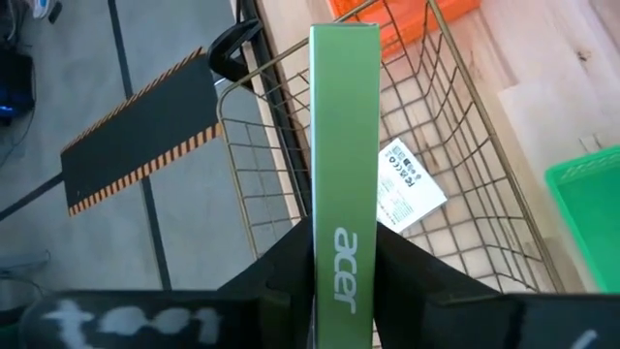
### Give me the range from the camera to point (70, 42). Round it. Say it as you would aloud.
seven feet

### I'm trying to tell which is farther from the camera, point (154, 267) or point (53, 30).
point (53, 30)

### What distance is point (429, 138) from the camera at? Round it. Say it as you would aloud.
one foot

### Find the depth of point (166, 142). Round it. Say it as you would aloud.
six feet

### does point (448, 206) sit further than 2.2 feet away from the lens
no

